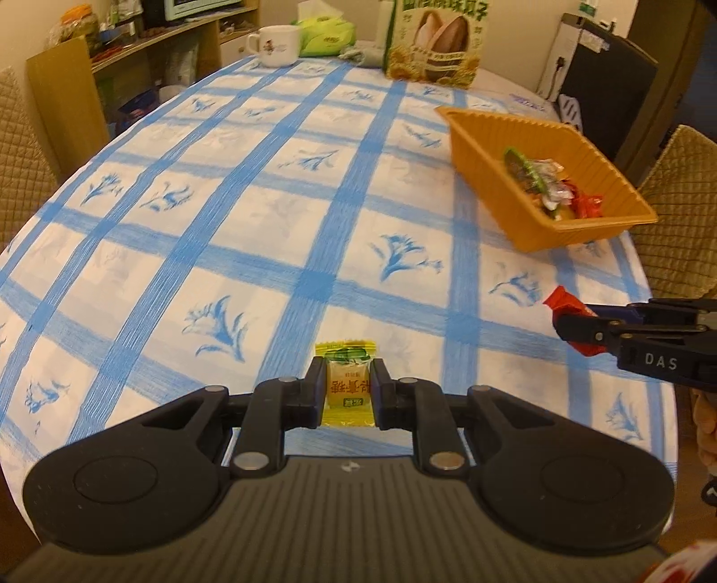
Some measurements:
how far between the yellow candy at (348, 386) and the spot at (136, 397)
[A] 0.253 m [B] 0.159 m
[B] 0.159 m
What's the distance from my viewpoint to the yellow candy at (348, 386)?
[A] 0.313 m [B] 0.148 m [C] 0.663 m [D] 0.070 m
[B] 0.148 m
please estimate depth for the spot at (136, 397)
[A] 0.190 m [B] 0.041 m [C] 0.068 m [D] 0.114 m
[A] 0.190 m
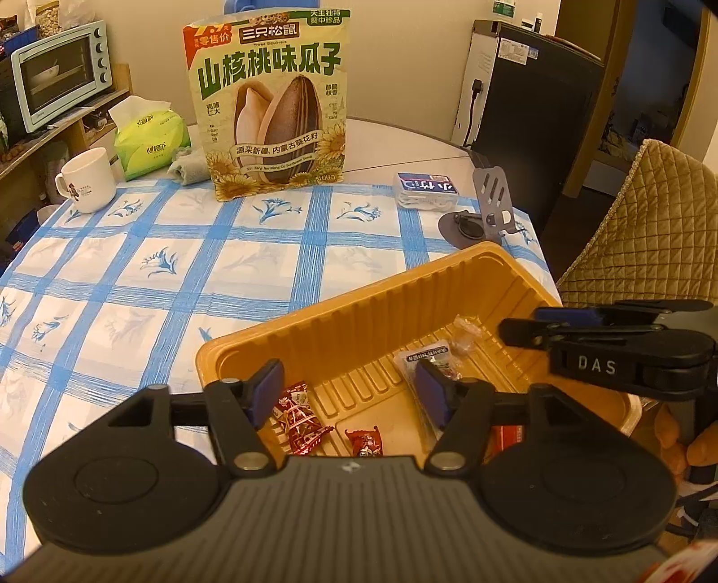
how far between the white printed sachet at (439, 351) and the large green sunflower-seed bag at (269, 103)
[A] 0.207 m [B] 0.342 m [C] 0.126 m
[B] 0.342 m
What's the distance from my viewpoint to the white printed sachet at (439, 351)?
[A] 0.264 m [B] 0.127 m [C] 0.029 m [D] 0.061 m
[A] 0.264 m
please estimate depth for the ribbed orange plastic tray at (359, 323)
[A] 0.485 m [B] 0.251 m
[B] 0.251 m
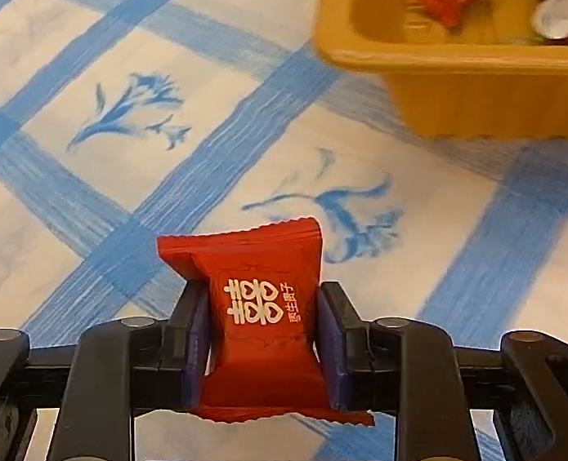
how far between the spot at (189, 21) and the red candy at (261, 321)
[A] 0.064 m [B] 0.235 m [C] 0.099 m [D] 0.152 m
[B] 0.235 m
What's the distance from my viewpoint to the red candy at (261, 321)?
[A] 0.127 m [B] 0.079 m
[A] 0.127 m
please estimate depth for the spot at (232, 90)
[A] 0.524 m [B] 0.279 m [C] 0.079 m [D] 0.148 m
[B] 0.279 m
